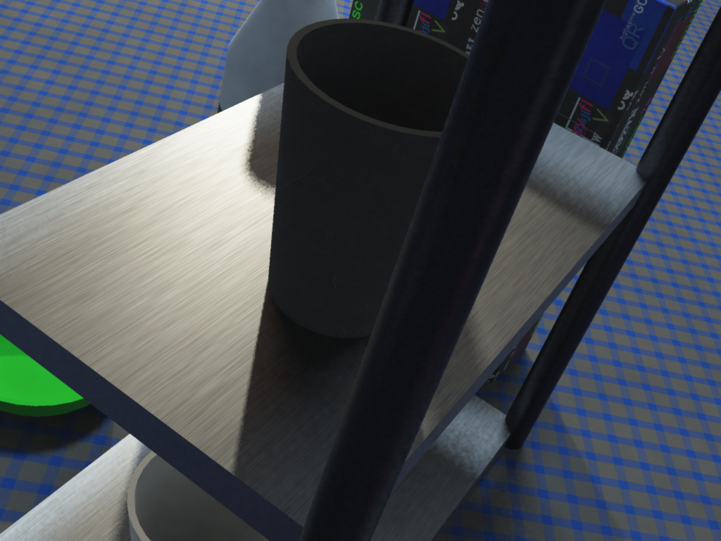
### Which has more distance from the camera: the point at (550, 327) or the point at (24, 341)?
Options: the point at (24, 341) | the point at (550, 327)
the point at (550, 327)

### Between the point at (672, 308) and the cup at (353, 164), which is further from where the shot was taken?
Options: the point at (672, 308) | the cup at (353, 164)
the point at (672, 308)

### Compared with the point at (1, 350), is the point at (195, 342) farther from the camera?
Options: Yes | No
No

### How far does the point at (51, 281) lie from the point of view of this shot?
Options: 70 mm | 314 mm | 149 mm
314 mm

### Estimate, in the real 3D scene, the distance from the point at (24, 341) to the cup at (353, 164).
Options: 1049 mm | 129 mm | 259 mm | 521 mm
129 mm

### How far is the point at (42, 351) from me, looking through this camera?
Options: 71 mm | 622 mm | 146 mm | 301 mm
301 mm

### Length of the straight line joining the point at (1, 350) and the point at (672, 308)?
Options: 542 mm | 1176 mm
542 mm

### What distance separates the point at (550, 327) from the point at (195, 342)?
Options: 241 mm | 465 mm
465 mm

